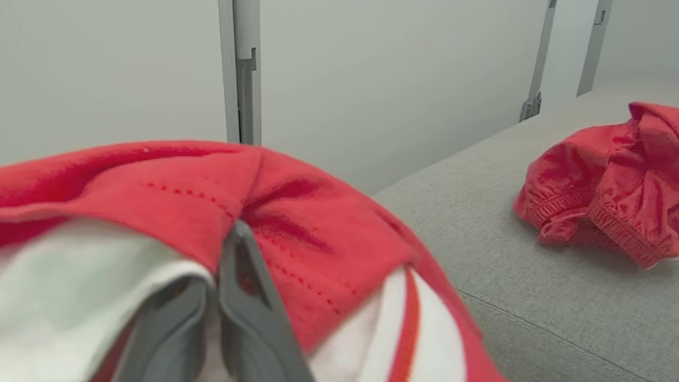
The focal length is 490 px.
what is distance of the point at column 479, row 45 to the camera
about 1245 millimeters
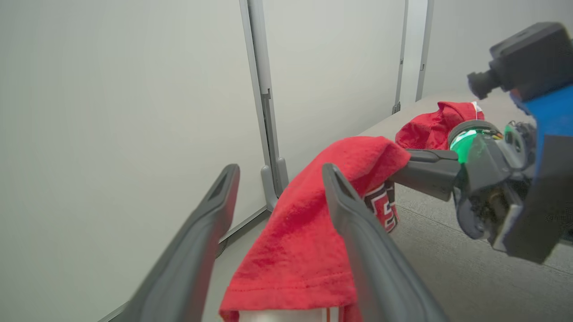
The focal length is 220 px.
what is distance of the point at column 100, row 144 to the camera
about 438 millimeters
